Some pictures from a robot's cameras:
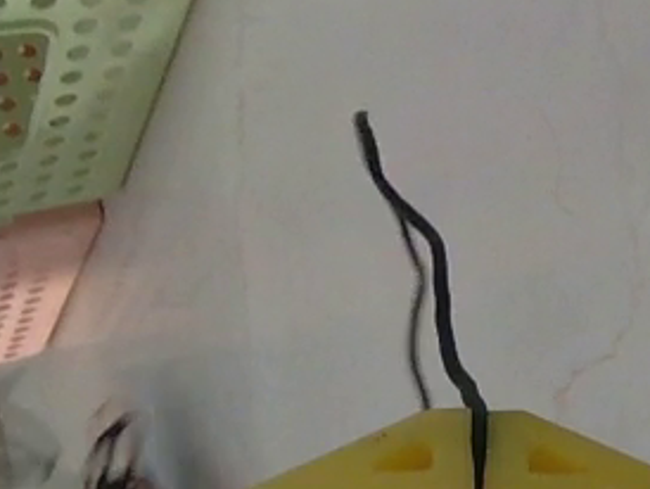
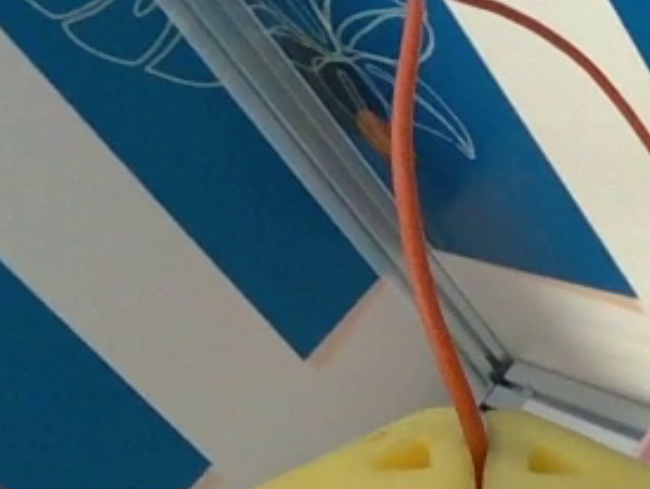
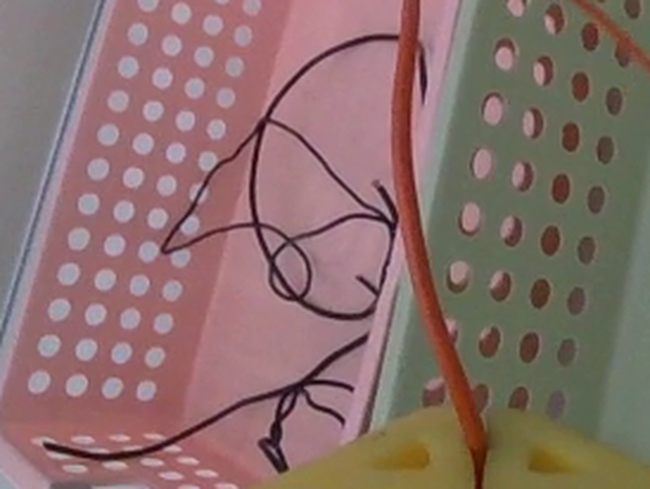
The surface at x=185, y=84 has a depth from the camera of 420mm.
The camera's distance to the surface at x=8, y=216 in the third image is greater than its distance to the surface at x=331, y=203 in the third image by 327mm.
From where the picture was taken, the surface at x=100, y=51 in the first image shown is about 340mm away.
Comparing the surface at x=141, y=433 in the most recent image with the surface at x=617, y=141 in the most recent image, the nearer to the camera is the surface at x=617, y=141 in the most recent image.
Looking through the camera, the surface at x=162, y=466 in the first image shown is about 463mm away.
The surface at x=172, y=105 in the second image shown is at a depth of 742mm.
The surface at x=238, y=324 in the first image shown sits 354mm from the camera.
